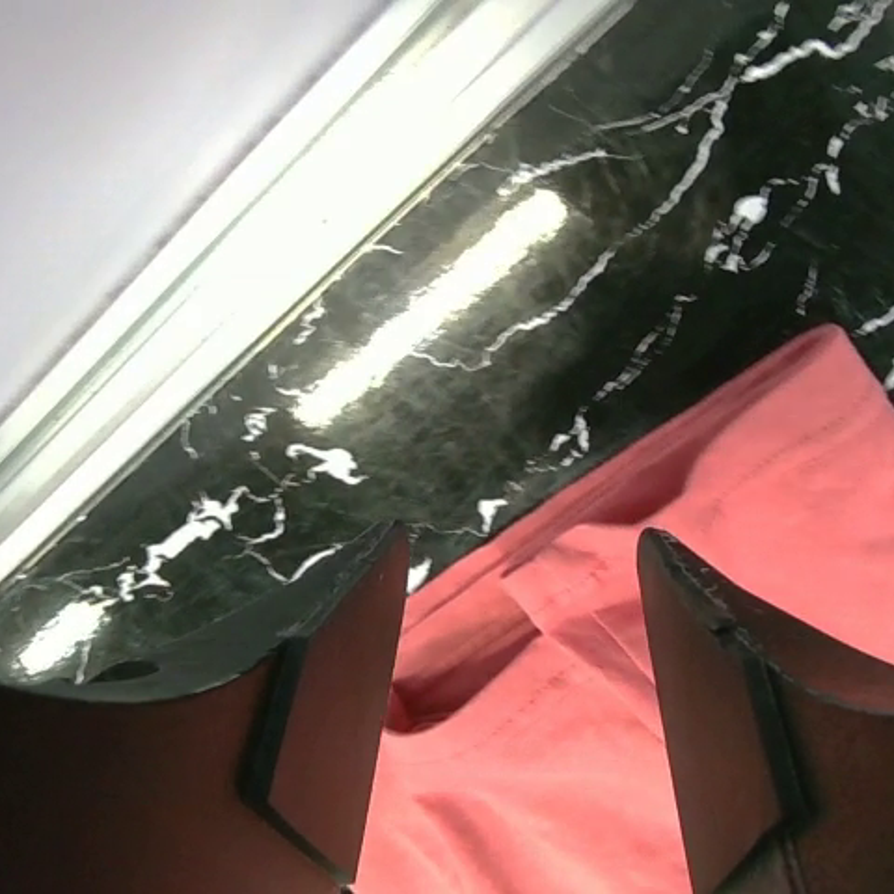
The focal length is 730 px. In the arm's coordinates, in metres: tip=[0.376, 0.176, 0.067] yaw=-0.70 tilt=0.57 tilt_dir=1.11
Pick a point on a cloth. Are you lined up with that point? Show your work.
Cloth: at (522, 772)
Going straight down, the gripper lands at: (554, 462)
Error right in the image ≈ -0.006 m
Error up in the image ≈ -0.100 m
Image right, in the arm's axes = (cos(yaw), sin(yaw)) = (cos(-0.70), sin(-0.70)) = (0.765, -0.644)
Image up, in the arm's axes = (-sin(yaw), cos(yaw)) = (0.644, 0.765)
Move = error right × image right + error up × image up = -0.006 × (0.765, -0.644) + (-0.100) × (0.644, 0.765) = (-0.069, -0.073) m
Target = tip + move = (0.376, 0.176) + (-0.069, -0.073) = (0.307, 0.103) m
Length of the move = √((-0.069)² + (-0.073)²) = 0.100 m
Lined up (within 0.02 m)? 0.100 ≥ 0.02, so no
